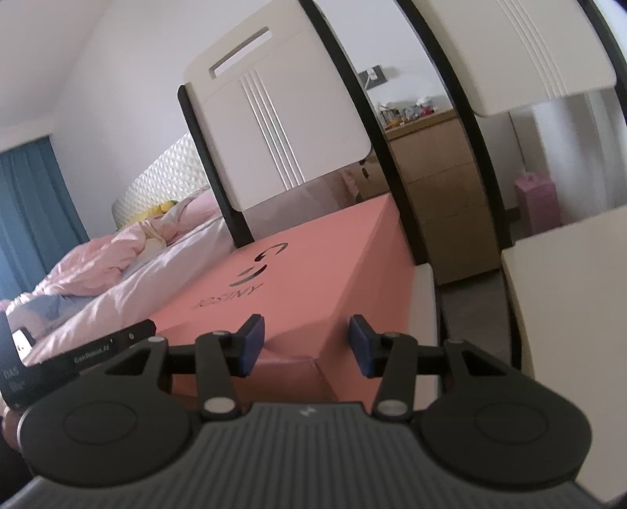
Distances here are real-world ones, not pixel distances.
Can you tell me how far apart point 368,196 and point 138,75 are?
1.789 meters

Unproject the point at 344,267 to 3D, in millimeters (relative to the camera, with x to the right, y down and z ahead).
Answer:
(29, 10, 211)

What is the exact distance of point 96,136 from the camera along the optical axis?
1.870 m

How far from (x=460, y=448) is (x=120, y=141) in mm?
2407

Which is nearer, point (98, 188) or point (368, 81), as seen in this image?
point (368, 81)

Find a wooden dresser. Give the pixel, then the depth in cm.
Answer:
(435,168), 79.7 cm

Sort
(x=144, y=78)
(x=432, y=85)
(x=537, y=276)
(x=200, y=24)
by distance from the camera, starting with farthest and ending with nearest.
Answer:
(x=144, y=78)
(x=200, y=24)
(x=432, y=85)
(x=537, y=276)

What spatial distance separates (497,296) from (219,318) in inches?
35.64

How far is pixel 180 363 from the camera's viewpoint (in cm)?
8.5

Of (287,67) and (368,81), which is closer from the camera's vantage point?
(287,67)

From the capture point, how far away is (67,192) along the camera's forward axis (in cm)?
232.6

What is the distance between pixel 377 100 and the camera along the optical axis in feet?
3.736

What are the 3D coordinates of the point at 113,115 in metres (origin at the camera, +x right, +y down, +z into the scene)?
(-1.456, -1.052, 1.709)

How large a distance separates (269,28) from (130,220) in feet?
6.448

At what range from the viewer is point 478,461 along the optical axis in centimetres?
3.5

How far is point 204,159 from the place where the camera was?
1.770 feet

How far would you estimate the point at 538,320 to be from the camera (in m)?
0.208

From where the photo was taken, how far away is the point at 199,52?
1.290m
